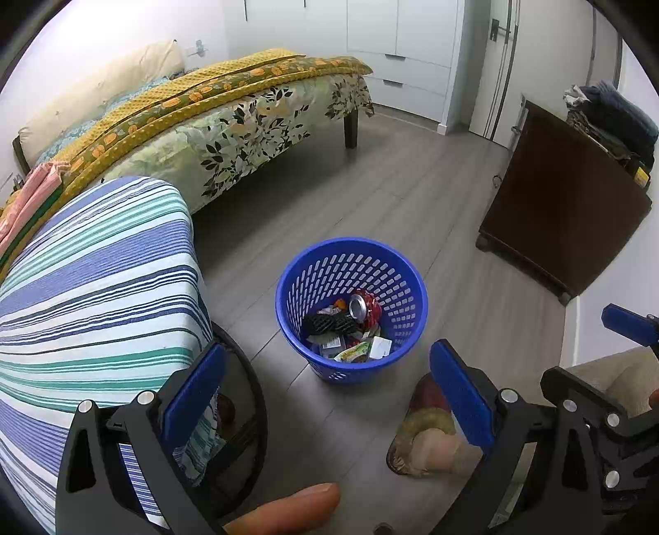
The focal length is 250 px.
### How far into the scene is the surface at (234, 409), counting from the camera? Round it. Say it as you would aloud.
fifty-one centimetres

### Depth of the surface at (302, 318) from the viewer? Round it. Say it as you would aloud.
fifty-six centimetres

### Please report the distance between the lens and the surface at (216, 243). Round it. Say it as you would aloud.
eighty-two centimetres

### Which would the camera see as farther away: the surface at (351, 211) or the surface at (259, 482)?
the surface at (351, 211)

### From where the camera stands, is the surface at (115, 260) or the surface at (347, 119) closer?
the surface at (115, 260)

